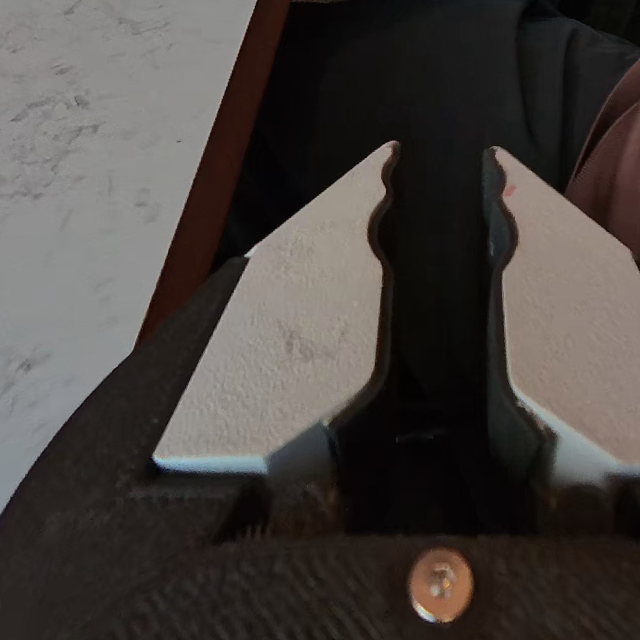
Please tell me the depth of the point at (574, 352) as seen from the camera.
7.4 centimetres
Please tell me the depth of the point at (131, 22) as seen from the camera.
16.4 centimetres
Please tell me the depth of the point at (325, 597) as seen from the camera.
5.7 centimetres
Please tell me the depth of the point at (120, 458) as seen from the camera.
7.6 centimetres
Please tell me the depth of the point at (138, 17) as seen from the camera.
16.5 centimetres
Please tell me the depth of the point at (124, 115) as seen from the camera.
15.2 centimetres
